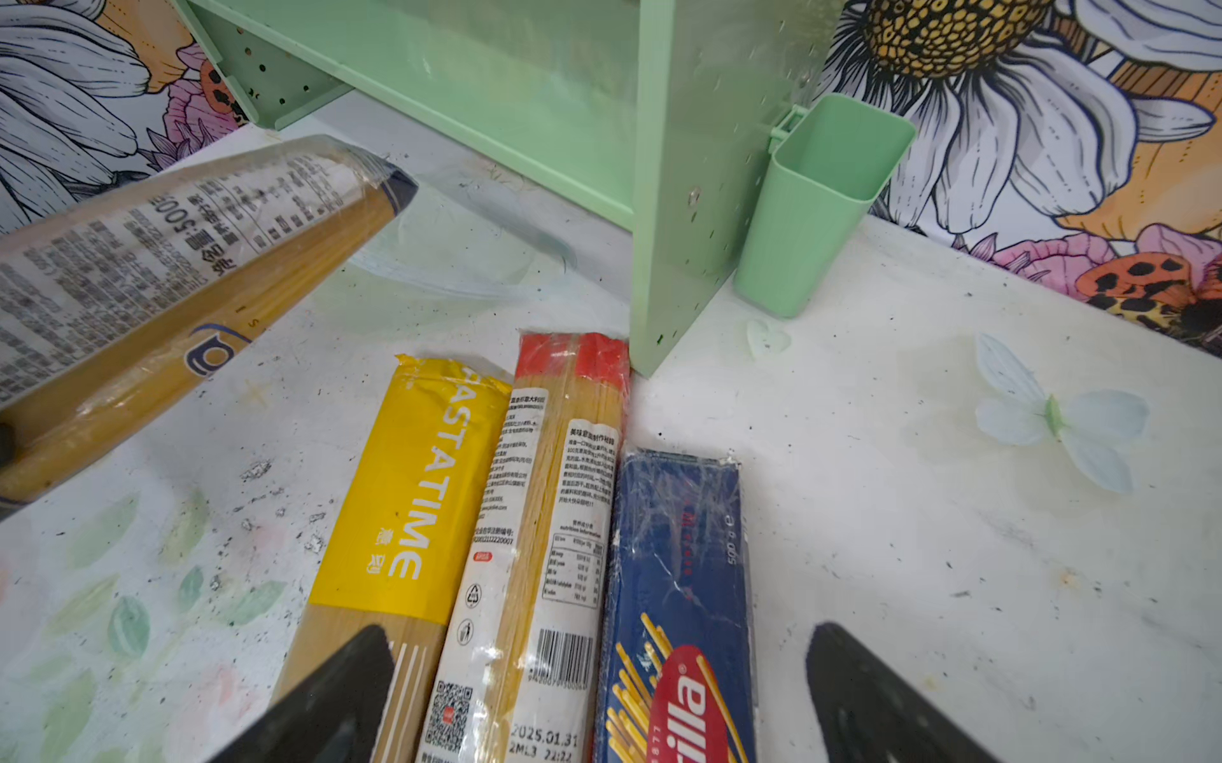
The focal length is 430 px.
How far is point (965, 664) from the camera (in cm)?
22.1
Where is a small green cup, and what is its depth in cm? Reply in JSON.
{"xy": [834, 163], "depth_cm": 29.5}
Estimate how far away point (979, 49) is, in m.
0.294
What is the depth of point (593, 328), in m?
0.328
